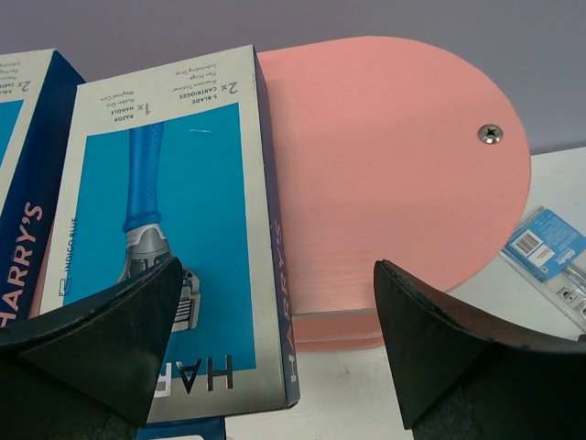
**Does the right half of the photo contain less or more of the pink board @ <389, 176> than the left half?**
more

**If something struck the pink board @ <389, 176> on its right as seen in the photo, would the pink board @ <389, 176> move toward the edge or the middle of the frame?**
the middle

